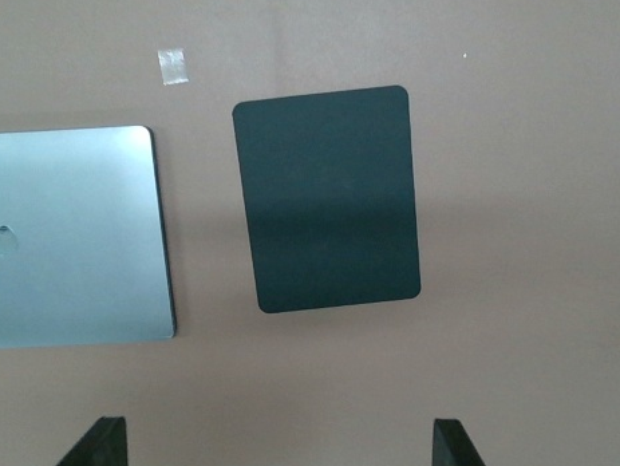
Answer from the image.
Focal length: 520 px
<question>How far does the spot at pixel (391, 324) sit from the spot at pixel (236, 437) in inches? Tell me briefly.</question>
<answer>Roughly 8.1 inches in a straight line.</answer>
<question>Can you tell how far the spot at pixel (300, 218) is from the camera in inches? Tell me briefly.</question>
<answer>Estimated at 19.6 inches.</answer>
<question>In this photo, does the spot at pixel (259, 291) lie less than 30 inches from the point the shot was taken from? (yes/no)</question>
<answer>yes</answer>
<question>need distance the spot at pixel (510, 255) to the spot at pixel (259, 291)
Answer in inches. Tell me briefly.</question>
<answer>About 9.9 inches apart.</answer>
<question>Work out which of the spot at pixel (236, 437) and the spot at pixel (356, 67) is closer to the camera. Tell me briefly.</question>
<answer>It's the spot at pixel (356, 67).</answer>
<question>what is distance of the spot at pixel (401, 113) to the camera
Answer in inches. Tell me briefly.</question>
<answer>Roughly 18.8 inches.</answer>
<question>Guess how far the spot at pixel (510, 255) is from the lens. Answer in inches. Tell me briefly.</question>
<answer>Close to 20.0 inches.</answer>
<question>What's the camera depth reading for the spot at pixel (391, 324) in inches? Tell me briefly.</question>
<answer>20.6 inches, roughly.</answer>
